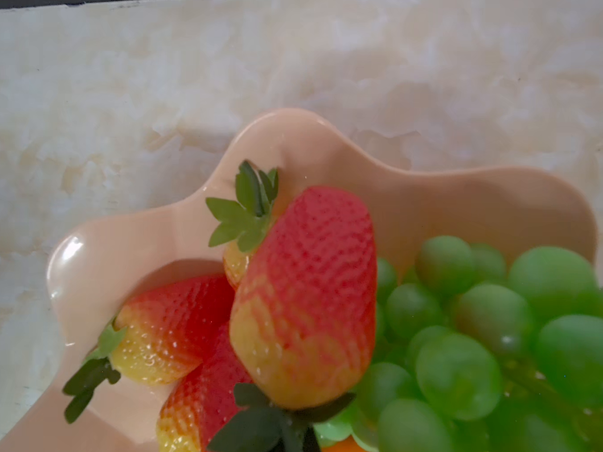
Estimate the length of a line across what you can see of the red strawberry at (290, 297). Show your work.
Actual size ≈ 3.8 cm
Opposite edges: (237, 296), (375, 299)
Apparent size = √((375 - 237)² + (299 - 296)²) = 138 px
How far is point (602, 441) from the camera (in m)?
0.067
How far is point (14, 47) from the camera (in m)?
0.224
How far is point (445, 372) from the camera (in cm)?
7.1
